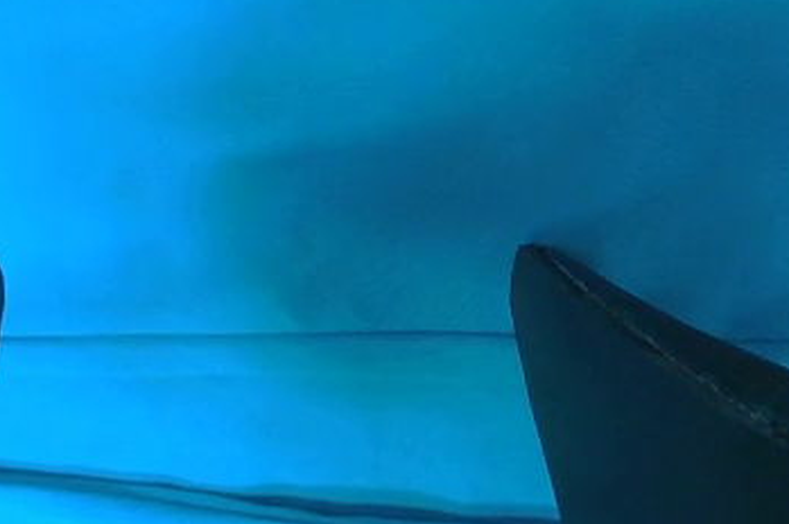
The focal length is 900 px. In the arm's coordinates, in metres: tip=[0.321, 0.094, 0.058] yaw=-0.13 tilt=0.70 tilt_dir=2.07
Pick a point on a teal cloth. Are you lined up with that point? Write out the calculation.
Teal cloth: at (252, 159)
Going straight down, the gripper lands at: (318, 216)
Gap right in the image ≈ -0.013 m
Gap up in the image ≈ 0.010 m
Image right, in the arm's axes = (cos(yaw), sin(yaw)) = (cos(-0.13), sin(-0.13)) = (0.992, -0.130)
Image up, in the arm's axes = (-sin(yaw), cos(yaw)) = (0.130, 0.992)
Move = gap right × image right + gap up × image up = -0.013 × (0.992, -0.130) + 0.010 × (0.130, 0.992) = (-0.012, 0.012) m
Goal = tip + move = (0.321, 0.094) + (-0.012, 0.012) = (0.309, 0.106) m
Length of the move = √((-0.012)² + 0.012²) = 0.017 m
Lined up (within 0.02 m)? 0.017 < 0.02, so yes
